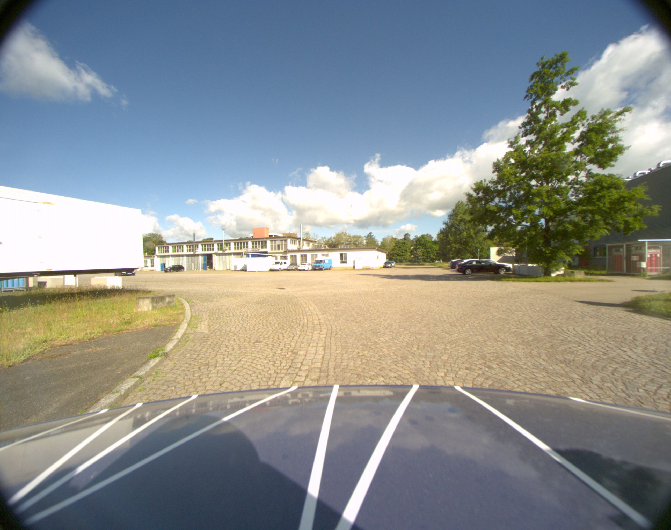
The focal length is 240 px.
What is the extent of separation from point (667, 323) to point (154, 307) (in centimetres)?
1331

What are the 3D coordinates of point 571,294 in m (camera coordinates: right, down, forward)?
(9.33, 1.09, 9.38)

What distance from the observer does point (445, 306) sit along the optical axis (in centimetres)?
806

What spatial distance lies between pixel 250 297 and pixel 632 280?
2071cm

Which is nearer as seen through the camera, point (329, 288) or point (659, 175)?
point (329, 288)

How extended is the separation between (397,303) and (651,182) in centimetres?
2925

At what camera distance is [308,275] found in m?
28.8

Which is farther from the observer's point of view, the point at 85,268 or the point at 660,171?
the point at 660,171

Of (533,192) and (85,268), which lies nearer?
(85,268)

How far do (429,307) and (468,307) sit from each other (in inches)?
47.8

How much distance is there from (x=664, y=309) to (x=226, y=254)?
6223 centimetres

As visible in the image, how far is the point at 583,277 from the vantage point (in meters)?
14.9

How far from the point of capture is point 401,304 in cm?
862

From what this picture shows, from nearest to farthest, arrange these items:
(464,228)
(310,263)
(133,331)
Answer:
(133,331) → (464,228) → (310,263)

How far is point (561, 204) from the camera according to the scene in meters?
13.4

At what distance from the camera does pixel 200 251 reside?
59359 mm

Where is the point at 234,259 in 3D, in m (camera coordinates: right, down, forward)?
(-21.97, -1.66, 50.70)

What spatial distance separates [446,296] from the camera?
10.0 m

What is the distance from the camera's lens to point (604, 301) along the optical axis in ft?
25.7

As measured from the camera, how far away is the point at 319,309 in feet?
28.7

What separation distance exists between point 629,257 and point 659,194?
1104cm

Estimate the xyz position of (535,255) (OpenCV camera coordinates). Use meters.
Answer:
(12.68, -0.80, 15.07)

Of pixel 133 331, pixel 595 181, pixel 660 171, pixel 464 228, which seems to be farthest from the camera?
pixel 464 228
